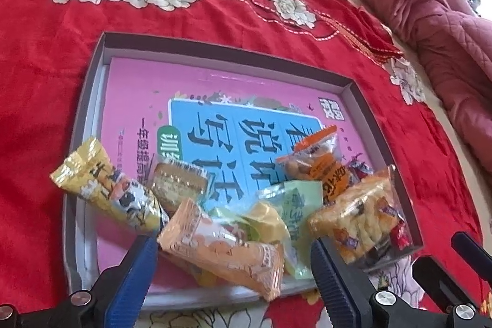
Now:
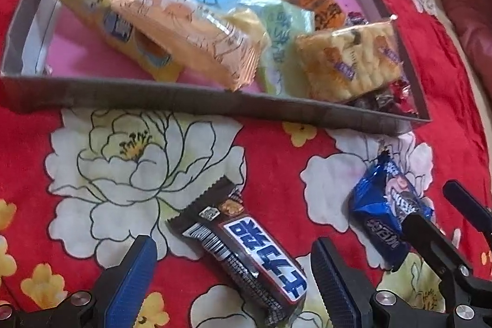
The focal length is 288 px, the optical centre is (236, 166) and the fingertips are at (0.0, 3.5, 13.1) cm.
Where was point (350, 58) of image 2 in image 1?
[355, 230]
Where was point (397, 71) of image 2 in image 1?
[394, 221]
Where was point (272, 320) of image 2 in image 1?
out of view
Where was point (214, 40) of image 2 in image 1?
[249, 264]
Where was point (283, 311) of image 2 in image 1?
out of view
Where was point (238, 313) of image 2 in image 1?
out of view
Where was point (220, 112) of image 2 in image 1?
[253, 301]
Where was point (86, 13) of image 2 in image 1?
[130, 231]
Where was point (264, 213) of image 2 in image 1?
out of view
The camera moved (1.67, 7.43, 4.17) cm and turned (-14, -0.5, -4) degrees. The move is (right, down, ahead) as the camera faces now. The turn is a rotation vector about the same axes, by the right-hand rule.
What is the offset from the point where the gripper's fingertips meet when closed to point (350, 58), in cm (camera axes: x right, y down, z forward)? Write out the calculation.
In image 1: (355, 230)
Lens distortion: too large to triangulate
Depth by eye ≈ 16.7 cm
Right of the camera ≈ 7.4 cm
Down from the camera ≈ -6.9 cm
From the fingertips = (right, down, depth) − fingertips = (7.4, -6.9, 16.7) − (0.0, 3.5, 13.1) = (7.4, -10.4, 3.6) cm
Would closing now pinch that exact spot? no
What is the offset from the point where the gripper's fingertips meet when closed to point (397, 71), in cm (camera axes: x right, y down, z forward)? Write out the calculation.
In image 1: (394, 221)
Lens distortion: too large to triangulate
Depth by eye ≈ 18.6 cm
Right of the camera ≈ 12.2 cm
Down from the camera ≈ -7.1 cm
From the fingertips = (right, down, depth) − fingertips = (12.2, -7.1, 18.6) − (0.0, 3.5, 13.1) = (12.2, -10.6, 5.5) cm
Would closing now pinch that exact spot? no
